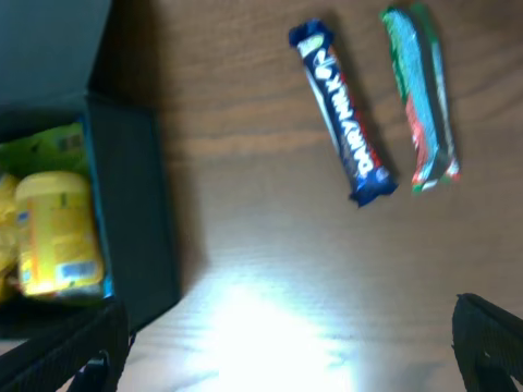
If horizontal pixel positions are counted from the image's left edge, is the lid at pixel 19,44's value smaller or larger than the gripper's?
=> smaller
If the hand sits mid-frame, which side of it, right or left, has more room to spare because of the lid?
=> right
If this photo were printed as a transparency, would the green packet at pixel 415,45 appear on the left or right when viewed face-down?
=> left
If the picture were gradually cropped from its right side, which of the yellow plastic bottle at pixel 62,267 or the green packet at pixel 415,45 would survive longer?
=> the yellow plastic bottle
